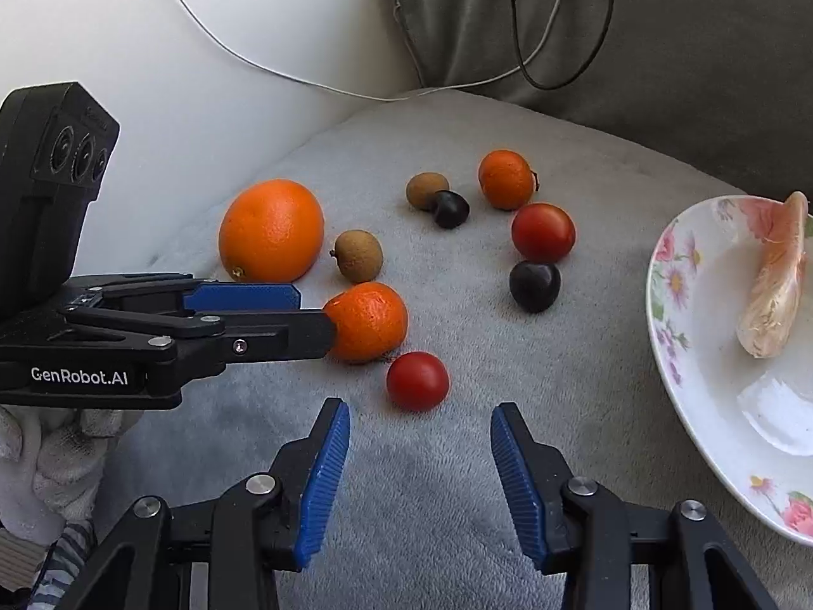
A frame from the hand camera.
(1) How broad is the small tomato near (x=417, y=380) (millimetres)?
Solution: 26 mm
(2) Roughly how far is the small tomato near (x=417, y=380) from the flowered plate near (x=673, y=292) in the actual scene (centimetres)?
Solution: 11.2 cm
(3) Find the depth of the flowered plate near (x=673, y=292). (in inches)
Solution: 5.4 in
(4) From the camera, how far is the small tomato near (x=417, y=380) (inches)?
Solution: 6.0 in
